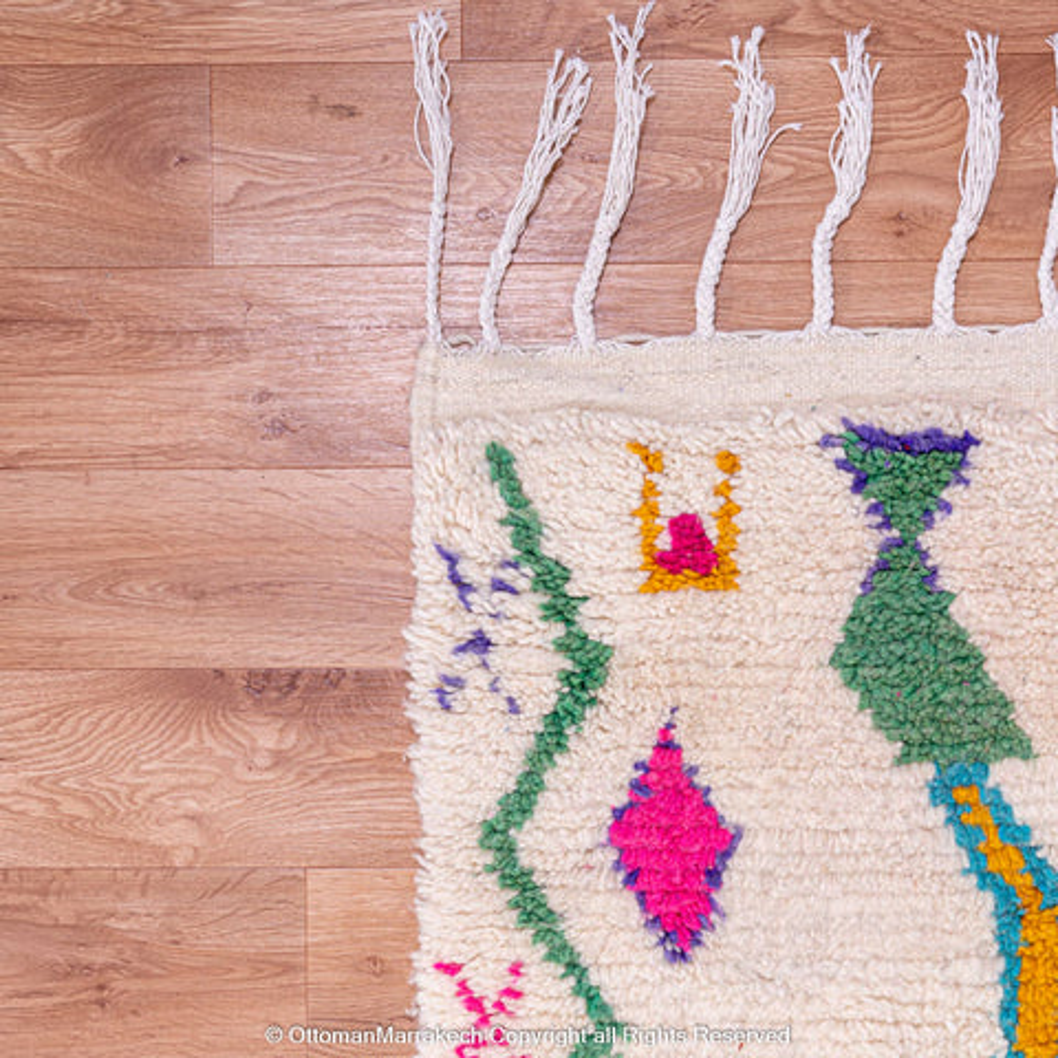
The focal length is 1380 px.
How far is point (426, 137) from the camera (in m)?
0.666
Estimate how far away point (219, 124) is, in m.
0.667
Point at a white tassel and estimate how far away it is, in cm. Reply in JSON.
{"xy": [441, 144], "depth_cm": 65.6}
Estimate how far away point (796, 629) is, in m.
0.646
